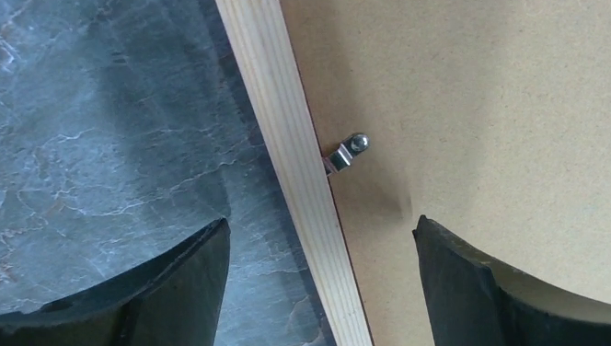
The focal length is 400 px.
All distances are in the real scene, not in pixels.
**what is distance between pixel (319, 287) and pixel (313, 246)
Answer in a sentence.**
The estimated distance from pixel (313, 246) to pixel (319, 287) is 2.4 centimetres.

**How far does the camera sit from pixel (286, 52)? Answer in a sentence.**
From the viewpoint of this photo, pixel (286, 52) is 12.3 centimetres away.

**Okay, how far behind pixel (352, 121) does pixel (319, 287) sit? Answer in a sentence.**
The additional distance from the camera to pixel (319, 287), beyond pixel (352, 121), is 3.1 centimetres.

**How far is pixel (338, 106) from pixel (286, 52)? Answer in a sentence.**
As the crow flies, pixel (338, 106) to pixel (286, 52) is 2.7 centimetres.

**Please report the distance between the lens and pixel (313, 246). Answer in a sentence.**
The camera is separated from pixel (313, 246) by 16.1 centimetres.

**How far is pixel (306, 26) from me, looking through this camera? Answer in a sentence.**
Along the camera's viewing axis, pixel (306, 26) is 12.5 centimetres out.

